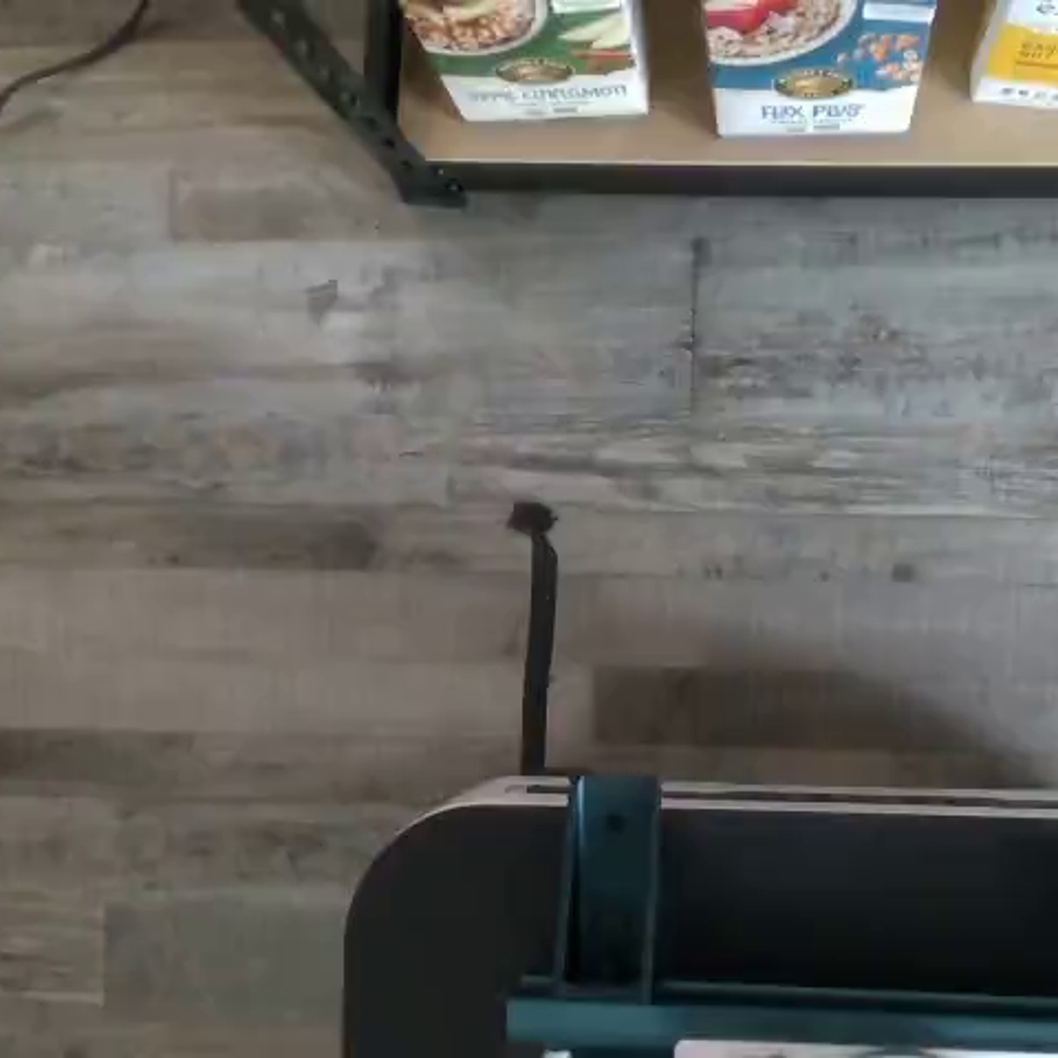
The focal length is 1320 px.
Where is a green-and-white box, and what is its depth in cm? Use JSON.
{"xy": [534, 58], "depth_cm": 80.8}
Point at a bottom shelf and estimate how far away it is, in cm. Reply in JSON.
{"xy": [814, 153], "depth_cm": 89.2}
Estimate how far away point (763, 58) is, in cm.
78.2
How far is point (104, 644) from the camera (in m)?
1.02
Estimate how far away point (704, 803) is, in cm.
65.8
